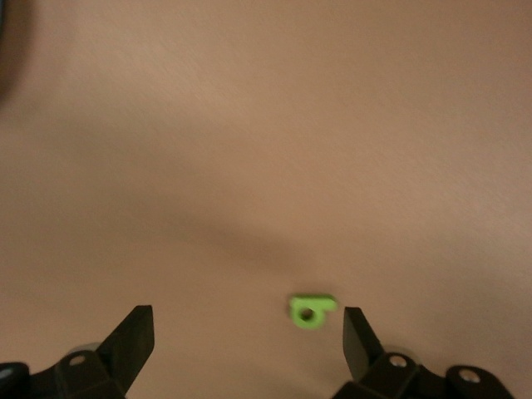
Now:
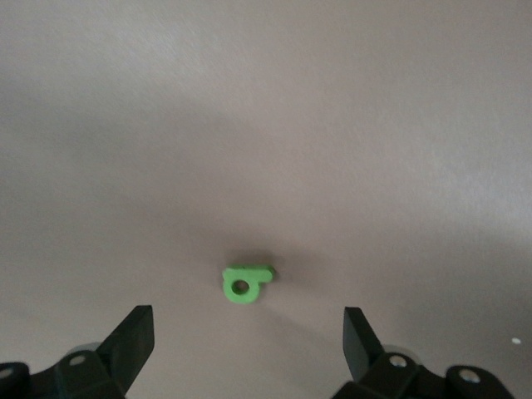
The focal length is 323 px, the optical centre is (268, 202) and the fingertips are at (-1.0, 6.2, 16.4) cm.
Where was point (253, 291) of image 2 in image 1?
[319, 318]
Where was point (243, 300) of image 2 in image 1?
[310, 326]
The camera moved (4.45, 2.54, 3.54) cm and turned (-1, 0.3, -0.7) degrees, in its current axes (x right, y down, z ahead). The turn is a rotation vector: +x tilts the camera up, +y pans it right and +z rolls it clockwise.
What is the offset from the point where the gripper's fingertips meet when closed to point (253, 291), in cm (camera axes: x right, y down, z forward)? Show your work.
Match in image 1: (319, 318)
Lens distortion: small
Without the rotation = (319, 318) rotated by (1, -0.3, 0.7) degrees = (316, 312)
Shift in x = 316 - 253 = 63 px
Pixels from centre = 316 - 268 = 48 px
Depth = (focal length * move right - pixels from centre * move ahead) / shift = (323 * 4.45 - 48 * 3.54) / 63 = (1437.35 - 169.92) / 63 = 1267.43 / 63 = 20.1 cm
Right of the camera = (x - centre x) * depth / focal length = (253 - 268) * 20.1 / 323 = -0.9 cm
Down from the camera = (y - centre y) * depth / focal length = (291 - 202) * 20.1 / 323 = 5.5 cm
From the fingertips = (right, down, depth) - fingertips = (-0.9, 5.5, 20.1) - (-1.0, 6.2, 16.4) = (0.1, -0.7, 3.7) cm
Would the fingertips close on that exact spot? no
